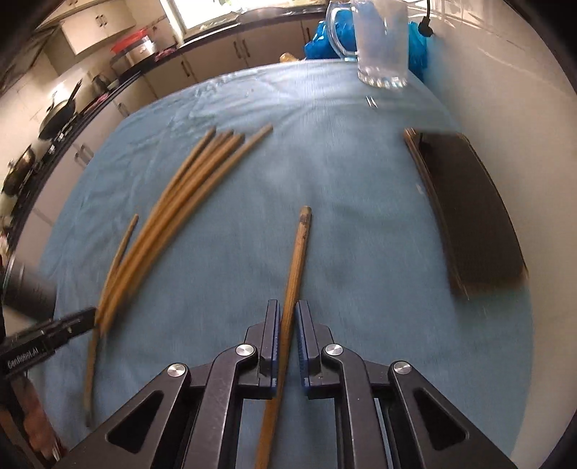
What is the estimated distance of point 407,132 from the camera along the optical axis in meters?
0.169

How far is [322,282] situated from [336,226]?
4.1 cm

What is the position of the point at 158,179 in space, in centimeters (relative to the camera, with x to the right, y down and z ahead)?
(-14.7, -8.1, 22.0)

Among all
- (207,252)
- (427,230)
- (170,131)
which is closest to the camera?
(427,230)

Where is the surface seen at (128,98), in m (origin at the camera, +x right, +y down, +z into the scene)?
(-0.985, -0.955, 0.884)

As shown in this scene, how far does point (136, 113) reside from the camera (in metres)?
0.397

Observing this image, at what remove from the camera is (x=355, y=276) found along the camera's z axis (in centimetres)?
13.2

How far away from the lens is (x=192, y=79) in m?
1.042

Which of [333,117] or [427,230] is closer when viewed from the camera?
[427,230]

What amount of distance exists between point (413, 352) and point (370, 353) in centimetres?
2.7

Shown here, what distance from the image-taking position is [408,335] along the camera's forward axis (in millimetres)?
109

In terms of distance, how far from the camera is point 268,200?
17.1 centimetres

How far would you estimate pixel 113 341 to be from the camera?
0.141 meters

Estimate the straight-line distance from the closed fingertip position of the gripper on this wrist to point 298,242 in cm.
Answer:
4.5

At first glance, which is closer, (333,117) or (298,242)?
(298,242)

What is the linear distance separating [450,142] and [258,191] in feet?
0.641

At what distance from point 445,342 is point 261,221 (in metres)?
0.153

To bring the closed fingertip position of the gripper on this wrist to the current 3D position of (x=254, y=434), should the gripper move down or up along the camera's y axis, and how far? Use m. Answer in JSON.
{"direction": "down", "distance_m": 0.075}

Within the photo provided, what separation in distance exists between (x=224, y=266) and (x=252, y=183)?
0.252 ft

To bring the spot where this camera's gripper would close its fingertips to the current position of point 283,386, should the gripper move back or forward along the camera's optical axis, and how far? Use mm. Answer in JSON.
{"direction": "back", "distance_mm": 18}

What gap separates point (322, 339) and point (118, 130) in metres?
0.619

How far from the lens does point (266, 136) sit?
21.1 cm

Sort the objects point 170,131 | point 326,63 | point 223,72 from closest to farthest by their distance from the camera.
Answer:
point 170,131 → point 326,63 → point 223,72

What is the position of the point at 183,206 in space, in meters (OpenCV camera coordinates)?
(-0.092, -0.039, 0.183)

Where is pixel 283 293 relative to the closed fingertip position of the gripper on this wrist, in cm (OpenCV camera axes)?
(-0.2, -0.9, 0.7)

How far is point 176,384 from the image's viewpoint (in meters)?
0.055

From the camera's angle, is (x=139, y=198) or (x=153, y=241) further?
(x=139, y=198)
